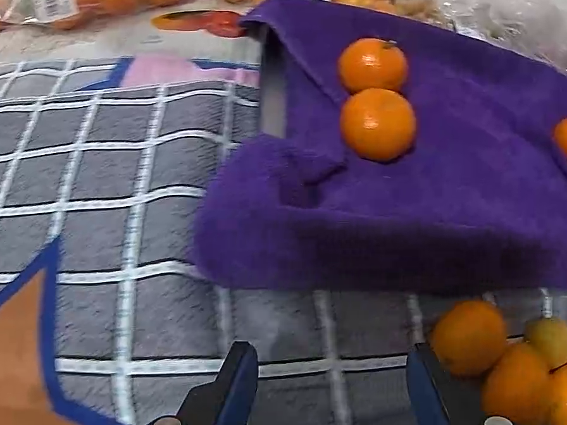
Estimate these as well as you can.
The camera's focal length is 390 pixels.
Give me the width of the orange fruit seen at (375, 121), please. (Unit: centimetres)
4.0

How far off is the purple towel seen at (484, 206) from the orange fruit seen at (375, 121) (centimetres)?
8.1

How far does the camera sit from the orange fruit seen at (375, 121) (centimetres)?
18.8

